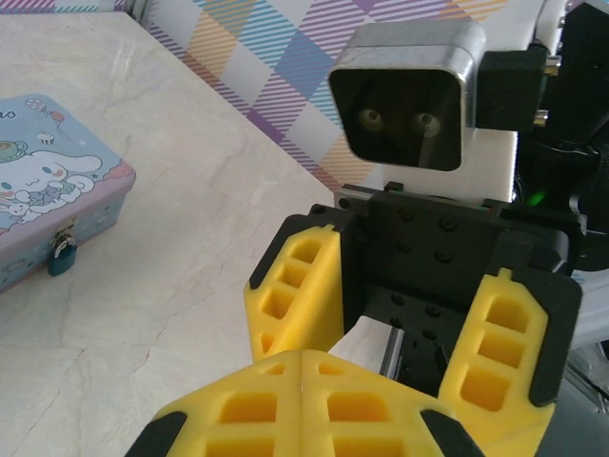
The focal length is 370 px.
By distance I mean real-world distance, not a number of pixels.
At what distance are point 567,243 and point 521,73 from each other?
2.48 inches

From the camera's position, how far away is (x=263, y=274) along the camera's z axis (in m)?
0.142

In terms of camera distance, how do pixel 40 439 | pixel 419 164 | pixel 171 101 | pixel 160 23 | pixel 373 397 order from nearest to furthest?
pixel 373 397 → pixel 419 164 → pixel 40 439 → pixel 171 101 → pixel 160 23

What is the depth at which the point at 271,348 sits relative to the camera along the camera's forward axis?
0.400ft

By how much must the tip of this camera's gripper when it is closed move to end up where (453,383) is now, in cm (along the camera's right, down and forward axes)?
(4.1, 0.7, 0.8)

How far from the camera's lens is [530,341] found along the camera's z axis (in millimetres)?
102

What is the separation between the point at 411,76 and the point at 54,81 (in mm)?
544

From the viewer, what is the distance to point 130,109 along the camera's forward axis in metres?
0.536

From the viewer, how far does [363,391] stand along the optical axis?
70 mm

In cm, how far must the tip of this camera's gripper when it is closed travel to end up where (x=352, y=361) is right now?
41.0

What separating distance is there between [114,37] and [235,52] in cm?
21.0

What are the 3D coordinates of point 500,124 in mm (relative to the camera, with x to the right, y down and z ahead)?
(61, -32, 113)

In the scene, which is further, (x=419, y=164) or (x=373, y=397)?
(x=419, y=164)

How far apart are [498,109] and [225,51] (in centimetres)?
71.4

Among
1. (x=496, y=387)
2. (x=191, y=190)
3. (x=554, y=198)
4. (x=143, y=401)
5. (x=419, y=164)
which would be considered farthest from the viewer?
(x=191, y=190)

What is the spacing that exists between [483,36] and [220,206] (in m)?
0.444

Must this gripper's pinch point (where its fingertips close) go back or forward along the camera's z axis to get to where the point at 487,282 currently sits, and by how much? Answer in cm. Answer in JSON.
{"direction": "forward", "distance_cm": 2.3}

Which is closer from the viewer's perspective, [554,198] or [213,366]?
[554,198]

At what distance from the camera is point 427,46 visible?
104 millimetres

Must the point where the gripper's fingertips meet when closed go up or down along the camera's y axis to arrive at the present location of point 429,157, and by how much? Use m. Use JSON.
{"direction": "up", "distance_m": 0.060}

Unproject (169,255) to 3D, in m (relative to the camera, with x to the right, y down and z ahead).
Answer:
(-0.147, 0.029, 0.424)

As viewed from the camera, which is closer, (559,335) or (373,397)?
(373,397)

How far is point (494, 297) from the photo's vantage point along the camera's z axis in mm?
112

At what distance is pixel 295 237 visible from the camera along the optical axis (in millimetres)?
149

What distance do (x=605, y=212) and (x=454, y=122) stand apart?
15.0 cm

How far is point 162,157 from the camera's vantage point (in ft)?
1.679

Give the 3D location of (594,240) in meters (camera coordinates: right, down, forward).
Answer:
(0.160, 0.006, 0.200)
